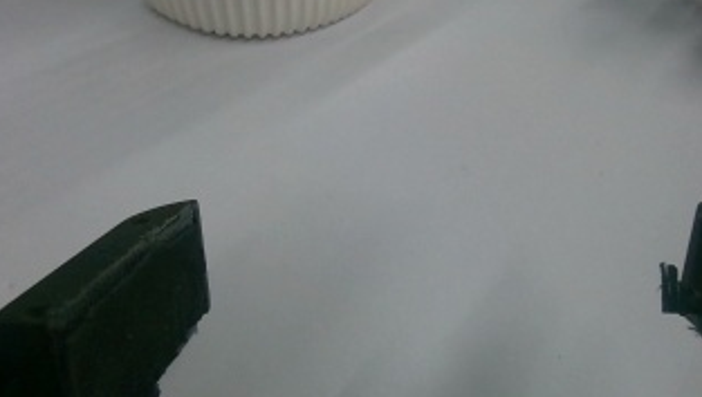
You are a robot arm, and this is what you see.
The nearer to the camera, of the spot at pixel [272, 126] and the spot at pixel [539, 220], is the spot at pixel [539, 220].
Of the spot at pixel [548, 362] and the spot at pixel [532, 1], the one sitting further away is the spot at pixel [532, 1].
Looking at the spot at pixel [685, 214] and the spot at pixel [534, 115], the camera sits closer to the spot at pixel [685, 214].
The range from the camera to the spot at pixel [270, 324] is 16.0 centimeters.
